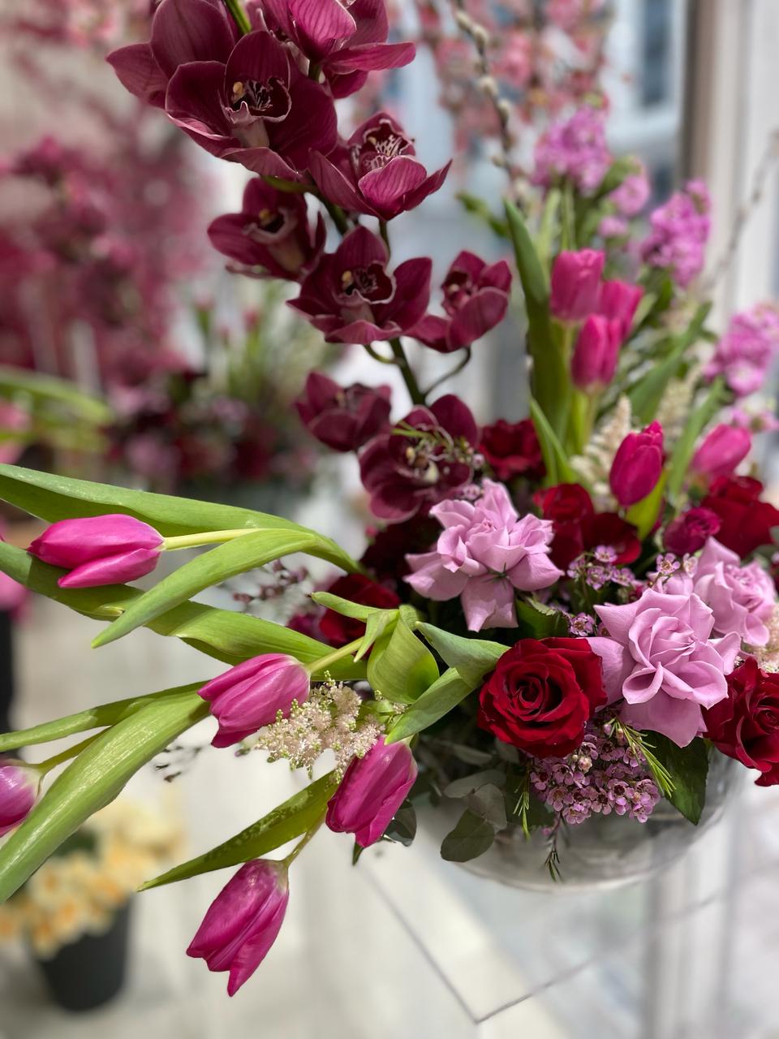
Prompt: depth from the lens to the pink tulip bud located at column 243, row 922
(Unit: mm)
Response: 593 millimetres from the camera.

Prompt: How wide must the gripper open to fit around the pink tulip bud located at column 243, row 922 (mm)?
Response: 33 millimetres or so.

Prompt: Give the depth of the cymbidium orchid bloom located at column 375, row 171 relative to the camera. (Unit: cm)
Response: 60.5 centimetres from the camera.

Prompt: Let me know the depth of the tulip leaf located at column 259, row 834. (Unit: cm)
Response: The tulip leaf located at column 259, row 834 sits about 63.7 centimetres away.

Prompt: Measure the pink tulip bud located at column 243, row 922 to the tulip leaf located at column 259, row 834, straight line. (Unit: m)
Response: Roughly 0.052 metres.

